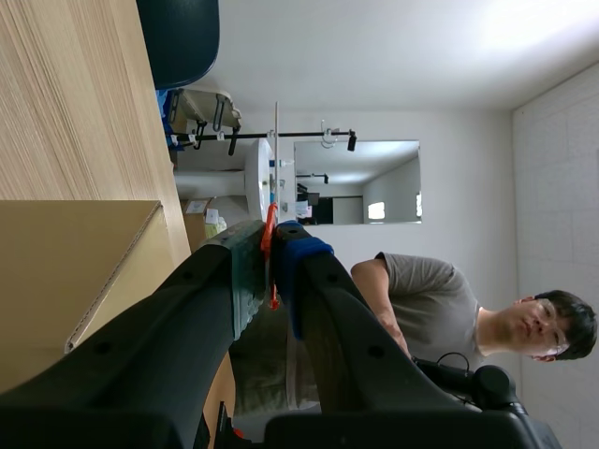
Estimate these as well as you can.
The depth of the surface at 159,257 exceeds that of the surface at 126,323 by 0.12 m.
From the lens, the surface at 83,384 is about 0.06 m away.
Of the surface at 135,341 and the surface at 553,237, the camera is closer to the surface at 135,341.
The z-distance from the camera to the surface at 99,41 is 0.33 m.
The camera sees the surface at 393,88 at a depth of 2.07 m.
